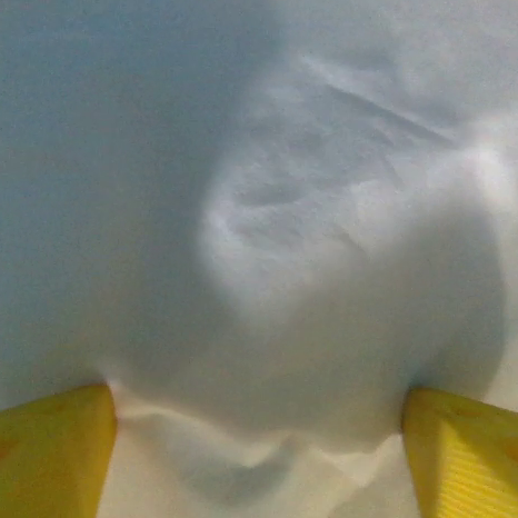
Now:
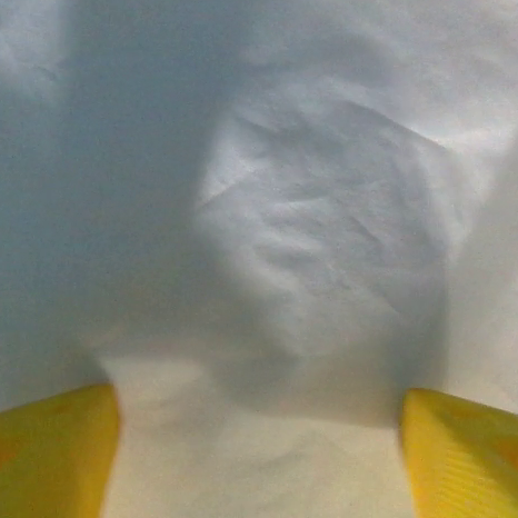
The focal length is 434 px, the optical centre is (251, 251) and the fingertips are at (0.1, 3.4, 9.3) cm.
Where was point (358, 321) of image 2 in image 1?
[356, 325]
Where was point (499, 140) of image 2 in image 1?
[517, 129]
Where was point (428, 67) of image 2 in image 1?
[427, 44]
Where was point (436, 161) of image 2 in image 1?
[437, 156]
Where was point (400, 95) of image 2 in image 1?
[394, 77]
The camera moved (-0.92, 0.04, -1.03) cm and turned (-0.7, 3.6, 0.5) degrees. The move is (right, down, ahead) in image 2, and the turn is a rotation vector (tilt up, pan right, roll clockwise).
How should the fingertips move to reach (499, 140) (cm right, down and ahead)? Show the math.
Same point in image 1: (517, 129)
Lens distortion: small
Without the rotation = (517, 129) rotated by (0.7, -3.6, -0.5) degrees = (481, 126)
Shift in x = 481 - 499 = -18 px
Pixels from centre = 481 - 251 = 230 px
Depth = (focal length * move right - pixels from centre * move ahead) / shift = (434 * (-0.92) - 230 * (-1.03)) / (-18) = (-399.28 - (-236.9)) / (-18) = -162.38 / (-18) = 9.0 cm
Right of the camera = (x - centre x) * depth / focal length = (499 - 251) * 9.0 / 434 = 5.1 cm
Down from the camera = (y - centre y) * depth / focal length = (140 - 251) * 9.0 / 434 = -2.3 cm
Offset = (right, down, depth) - fingertips = (5.1, -2.3, 9.0) - (0.1, 3.4, 9.3) = (5.0, -5.7, -0.3) cm
Is that point where the fingertips would close? no
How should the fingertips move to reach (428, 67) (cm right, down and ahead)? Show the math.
Same point in image 1: (427, 44)
Lens distortion: small
Without the rotation = (427, 44) rotated by (0.7, -3.6, -0.5) degrees = (395, 41)
Shift in x = 395 - 428 = -33 px
Pixels from centre = 395 - 251 = 144 px
Depth = (focal length * move right - pixels from centre * move ahead) / shift = (434 * (-0.92) - 144 * (-1.03)) / (-33) = (-399.28 - (-148.32)) / (-33) = -250.96 / (-33) = 7.6 cm
Right of the camera = (x - centre x) * depth / focal length = (428 - 251) * 7.6 / 434 = 3.1 cm
Down from the camera = (y - centre y) * depth / focal length = (67 - 251) * 7.6 / 434 = -3.2 cm
Offset = (right, down, depth) - fingertips = (3.1, -3.2, 7.6) - (0.1, 3.4, 9.3) = (3.0, -6.6, -1.7) cm
Is that point where the fingertips would close? no
